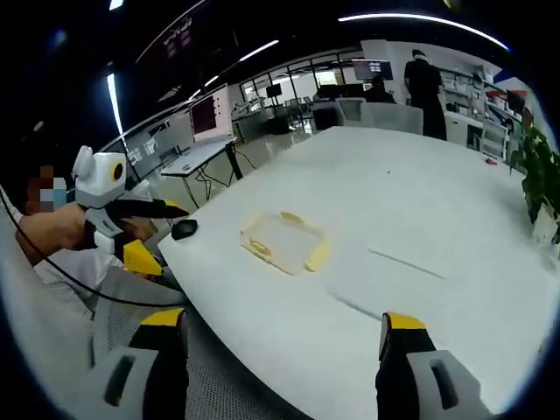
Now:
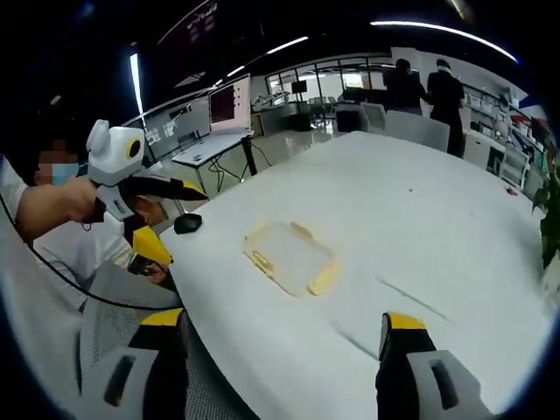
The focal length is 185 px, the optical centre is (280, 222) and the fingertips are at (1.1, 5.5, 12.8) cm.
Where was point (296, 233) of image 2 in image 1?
[287, 221]
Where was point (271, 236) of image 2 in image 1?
[265, 228]
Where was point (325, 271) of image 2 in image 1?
[319, 249]
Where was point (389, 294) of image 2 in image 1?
[380, 261]
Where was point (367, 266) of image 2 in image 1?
[357, 240]
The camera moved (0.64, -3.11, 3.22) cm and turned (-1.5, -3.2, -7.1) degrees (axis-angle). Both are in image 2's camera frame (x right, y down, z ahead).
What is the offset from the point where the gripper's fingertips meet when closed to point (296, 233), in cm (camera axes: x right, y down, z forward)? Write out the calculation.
Match in image 1: (287, 221)
Lens distortion: small
With the camera's turn undone = (287, 221) rotated by (1.5, 3.2, 7.1) degrees = (298, 218)
Shift in y = 218 - 233 = -15 px
Pixels from centre = 218 - 222 = -4 px
Depth = (focal length * move down - pixels from centre * move ahead) / shift = (185 * (-3.11) - (-4) * 3.22) / (-15) = (-575.35 - (-12.88)) / (-15) = -562.47 / (-15) = 37.5 cm
Right of the camera = (x - centre x) * depth / focal length = (296 - 280) * 37.5 / 185 = 3.2 cm
Down from the camera = (y - centre y) * depth / focal length = (233 - 222) * 37.5 / 185 = 2.2 cm
Offset = (right, down, depth) - fingertips = (3.2, 2.2, 37.5) - (1.1, 5.5, 12.8) = (2.1, -3.3, 24.7) cm
Would the fingertips close on that exact spot? no
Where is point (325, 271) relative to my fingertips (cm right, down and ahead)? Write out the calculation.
Match in image 1: (319, 249)
Lens distortion: too large to triangulate
Estimated depth: about 29.2 cm
Right of the camera: about 7.5 cm
Down from the camera: about 8.2 cm
Offset = (right, down, depth) - fingertips = (7.5, 8.2, 29.2) - (1.1, 5.5, 12.8) = (6.4, 2.7, 16.4) cm
Would the fingertips close on that exact spot? no
